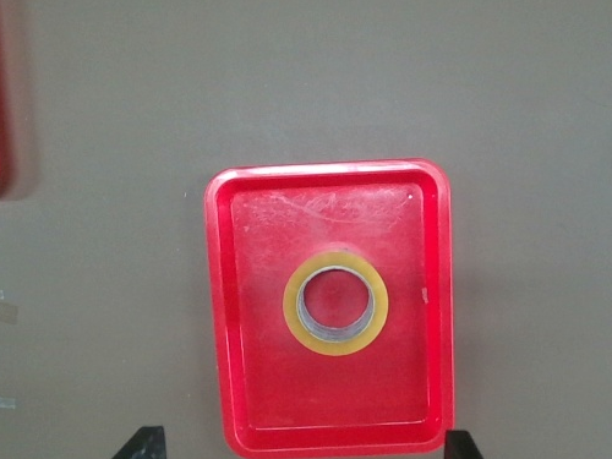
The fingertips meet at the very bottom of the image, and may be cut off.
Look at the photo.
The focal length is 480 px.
How far ahead, along the approach direction, is the tape seen at (335, 304) from the gripper fingers?

15.3 inches.

